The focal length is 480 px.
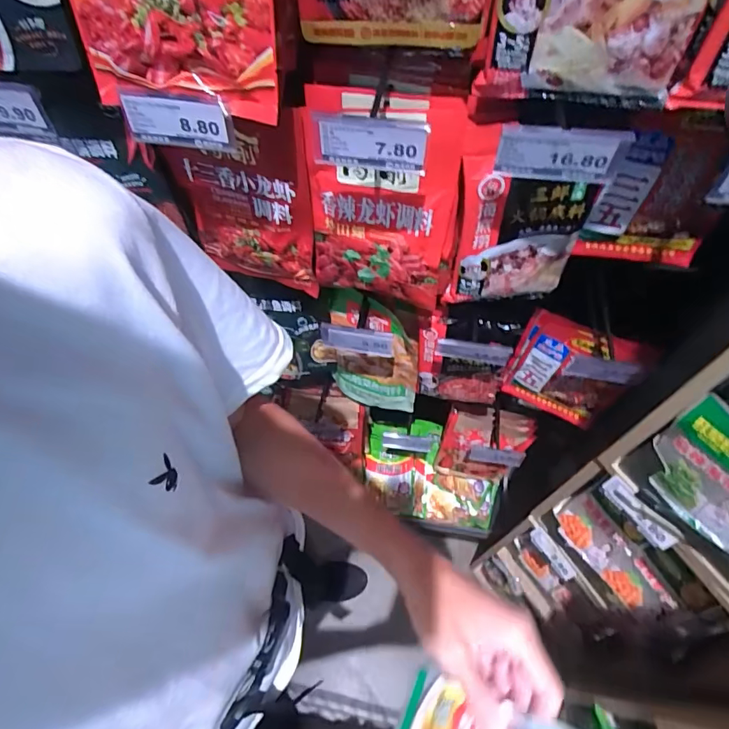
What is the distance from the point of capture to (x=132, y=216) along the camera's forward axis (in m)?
0.225

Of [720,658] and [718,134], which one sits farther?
[720,658]

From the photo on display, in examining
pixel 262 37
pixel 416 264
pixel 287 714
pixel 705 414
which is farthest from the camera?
pixel 287 714

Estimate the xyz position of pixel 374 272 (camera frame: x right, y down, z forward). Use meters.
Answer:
(0.012, -0.115, 0.595)

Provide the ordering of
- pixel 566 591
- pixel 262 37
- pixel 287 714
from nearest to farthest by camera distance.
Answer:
1. pixel 262 37
2. pixel 566 591
3. pixel 287 714

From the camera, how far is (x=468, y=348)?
25.21 inches

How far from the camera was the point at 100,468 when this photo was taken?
0.220m

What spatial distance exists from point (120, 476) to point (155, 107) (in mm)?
327

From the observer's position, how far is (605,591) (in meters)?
0.737

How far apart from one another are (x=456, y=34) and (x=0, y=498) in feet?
1.498

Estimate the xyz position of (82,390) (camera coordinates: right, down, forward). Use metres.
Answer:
(-0.124, 0.012, 0.209)

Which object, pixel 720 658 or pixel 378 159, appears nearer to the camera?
pixel 378 159

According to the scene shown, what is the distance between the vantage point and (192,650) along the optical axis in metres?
0.308

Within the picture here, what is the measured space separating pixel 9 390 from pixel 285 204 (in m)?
0.414

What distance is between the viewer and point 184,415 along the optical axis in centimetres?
27.4

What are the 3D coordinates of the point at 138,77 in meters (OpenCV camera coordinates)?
(-0.197, -0.250, 0.415)

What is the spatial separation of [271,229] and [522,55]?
32.7 centimetres

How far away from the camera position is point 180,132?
41.8cm

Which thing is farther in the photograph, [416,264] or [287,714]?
[287,714]

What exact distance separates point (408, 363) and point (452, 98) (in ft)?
1.415

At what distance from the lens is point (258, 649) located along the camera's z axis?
1.341 feet

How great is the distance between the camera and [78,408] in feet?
0.682

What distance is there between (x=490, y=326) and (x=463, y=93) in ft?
1.130
